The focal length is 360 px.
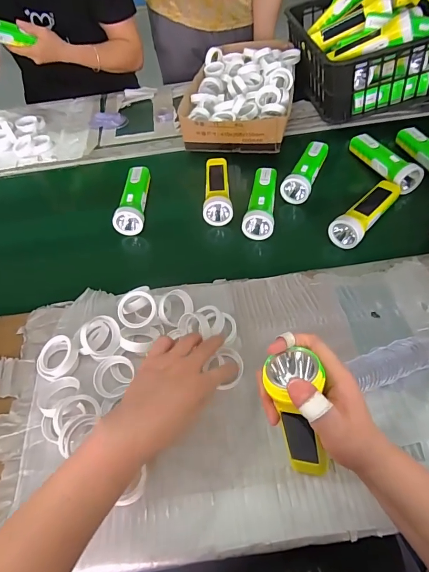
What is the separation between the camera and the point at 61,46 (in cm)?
72.4

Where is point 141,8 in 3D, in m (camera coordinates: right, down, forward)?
(-0.185, -0.700, 0.901)

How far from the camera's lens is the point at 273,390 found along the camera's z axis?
11.90 inches

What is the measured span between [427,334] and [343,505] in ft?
0.810

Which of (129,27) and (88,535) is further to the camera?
(129,27)

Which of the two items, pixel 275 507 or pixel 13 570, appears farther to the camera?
pixel 275 507

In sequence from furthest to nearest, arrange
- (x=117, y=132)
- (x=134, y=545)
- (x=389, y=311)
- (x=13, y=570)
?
1. (x=117, y=132)
2. (x=389, y=311)
3. (x=134, y=545)
4. (x=13, y=570)

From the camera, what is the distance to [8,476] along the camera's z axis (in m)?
0.408

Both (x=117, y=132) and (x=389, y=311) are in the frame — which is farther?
(x=117, y=132)

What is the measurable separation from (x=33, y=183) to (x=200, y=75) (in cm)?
46.6

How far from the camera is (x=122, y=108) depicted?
2.735 ft

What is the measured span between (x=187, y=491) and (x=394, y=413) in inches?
10.03

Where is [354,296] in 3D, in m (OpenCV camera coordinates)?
(0.205, 0.015, 0.521)

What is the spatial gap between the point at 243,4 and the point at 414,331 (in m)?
0.861

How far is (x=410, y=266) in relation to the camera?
543 mm

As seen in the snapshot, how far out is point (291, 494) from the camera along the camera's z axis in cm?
37.9

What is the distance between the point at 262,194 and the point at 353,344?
0.976ft

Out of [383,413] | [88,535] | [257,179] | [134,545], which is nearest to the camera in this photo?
[88,535]

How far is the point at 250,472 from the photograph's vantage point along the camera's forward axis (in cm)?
39.5

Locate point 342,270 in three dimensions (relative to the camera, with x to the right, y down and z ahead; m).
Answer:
(0.198, -0.023, 0.551)

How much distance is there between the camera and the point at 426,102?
2.334ft

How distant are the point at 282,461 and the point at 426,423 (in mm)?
172

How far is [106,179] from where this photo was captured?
1040mm
